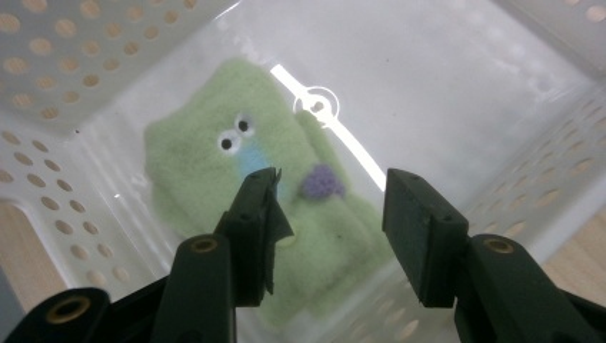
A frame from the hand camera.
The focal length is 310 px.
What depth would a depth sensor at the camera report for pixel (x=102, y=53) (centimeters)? 17.6 centimetres
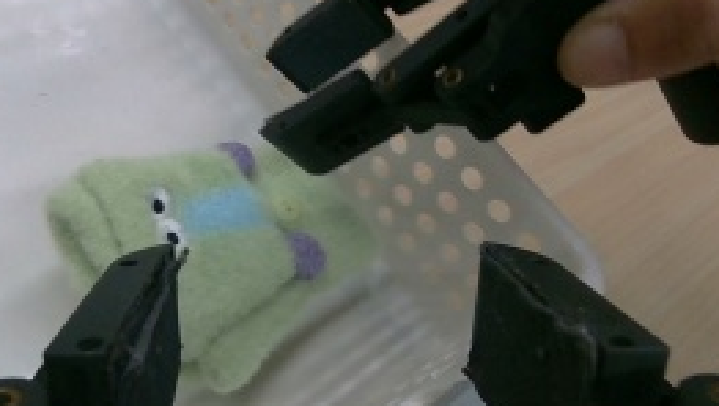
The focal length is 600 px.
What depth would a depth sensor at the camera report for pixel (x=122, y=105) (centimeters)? 26.3 centimetres
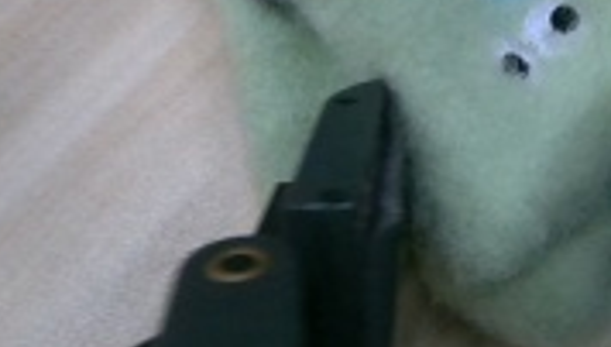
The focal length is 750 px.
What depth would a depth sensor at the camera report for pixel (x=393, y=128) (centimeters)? 8.6 centimetres
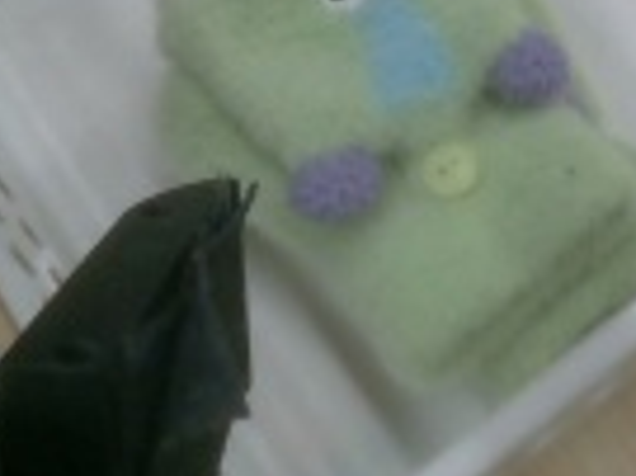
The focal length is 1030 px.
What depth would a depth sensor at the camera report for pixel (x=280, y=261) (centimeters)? 24.3 centimetres
